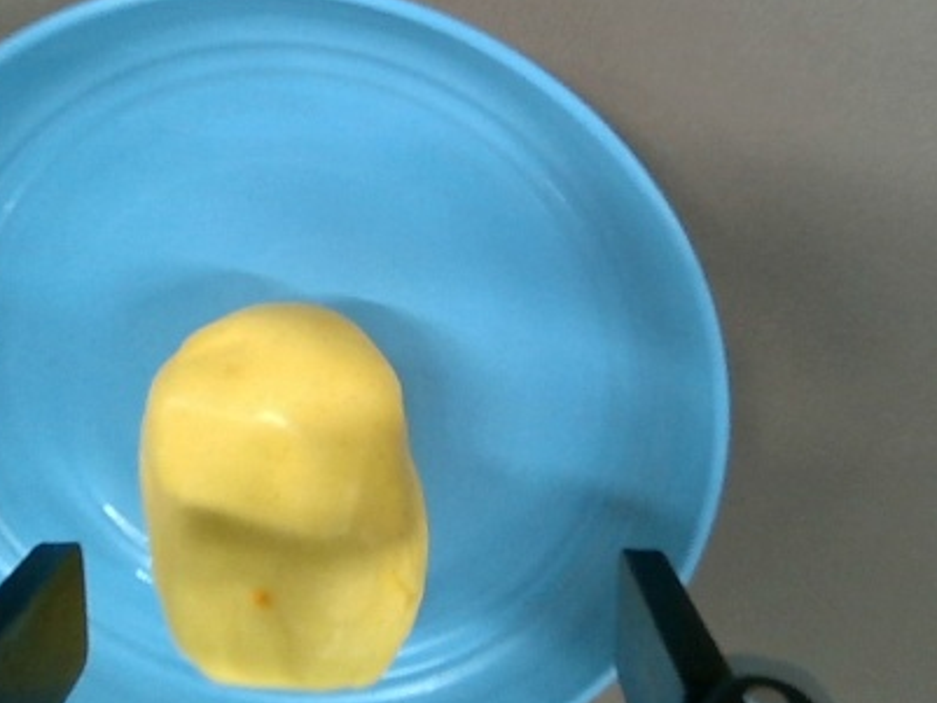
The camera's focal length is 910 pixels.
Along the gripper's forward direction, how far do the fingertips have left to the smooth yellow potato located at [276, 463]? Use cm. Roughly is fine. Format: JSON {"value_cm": 1}
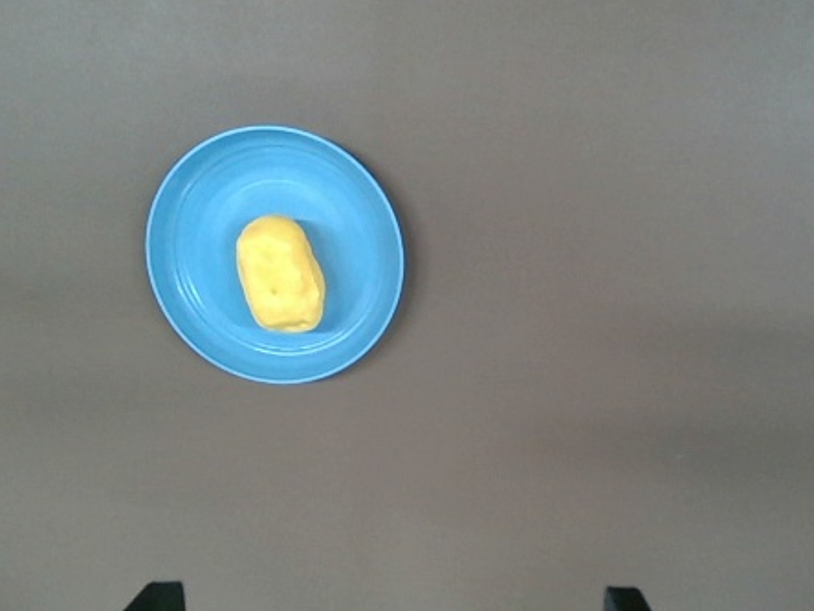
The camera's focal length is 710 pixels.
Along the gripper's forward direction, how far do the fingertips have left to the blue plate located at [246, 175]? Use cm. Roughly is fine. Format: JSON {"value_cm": 40}
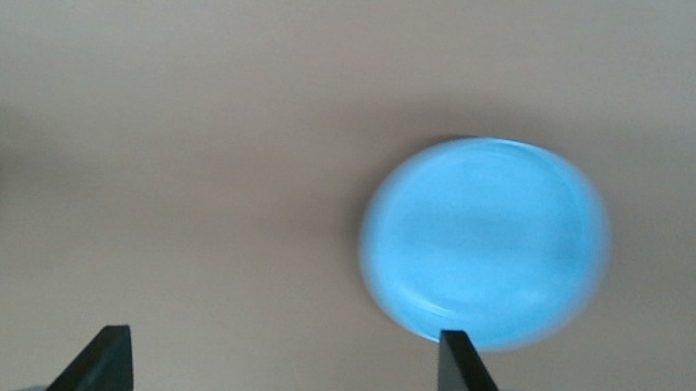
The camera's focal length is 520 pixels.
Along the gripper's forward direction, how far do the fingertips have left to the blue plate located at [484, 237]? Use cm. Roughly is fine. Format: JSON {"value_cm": 30}
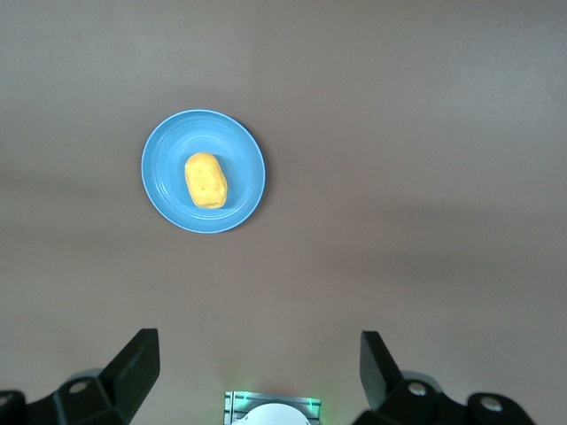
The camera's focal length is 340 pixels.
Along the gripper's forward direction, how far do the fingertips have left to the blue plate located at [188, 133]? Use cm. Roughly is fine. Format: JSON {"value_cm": 40}
